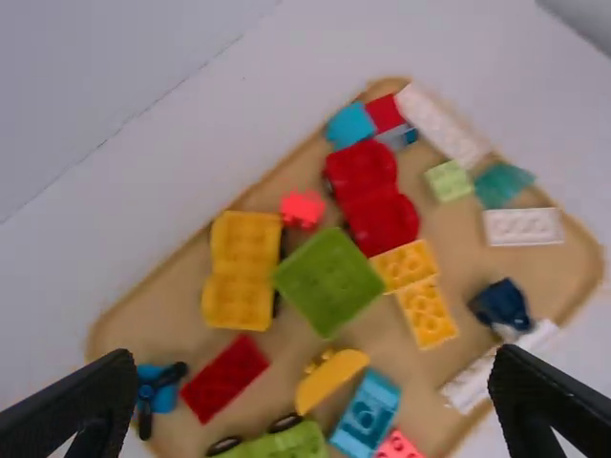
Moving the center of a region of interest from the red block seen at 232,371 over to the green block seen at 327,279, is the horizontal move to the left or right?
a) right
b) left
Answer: a) right
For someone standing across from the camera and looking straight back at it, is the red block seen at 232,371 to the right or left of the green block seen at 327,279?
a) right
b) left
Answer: a) right
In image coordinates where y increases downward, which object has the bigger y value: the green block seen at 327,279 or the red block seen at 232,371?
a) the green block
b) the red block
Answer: b) the red block
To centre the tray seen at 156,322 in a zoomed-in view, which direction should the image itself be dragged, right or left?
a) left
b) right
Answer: b) right
